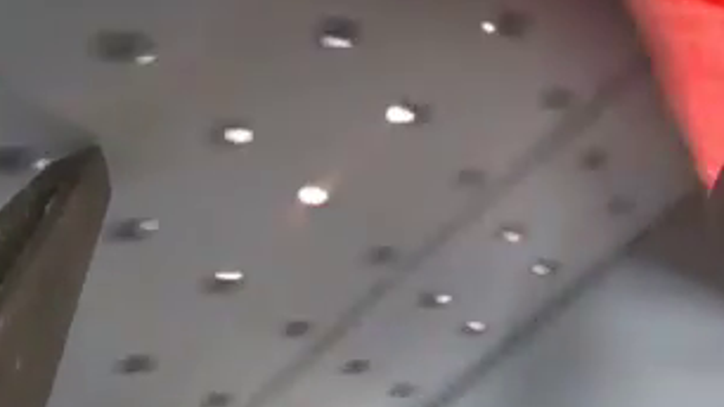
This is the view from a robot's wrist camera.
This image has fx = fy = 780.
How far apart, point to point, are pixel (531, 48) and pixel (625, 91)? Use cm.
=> 2.9 cm
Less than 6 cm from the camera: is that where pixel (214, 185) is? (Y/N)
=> N
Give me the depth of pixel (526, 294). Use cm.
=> 19.0 cm
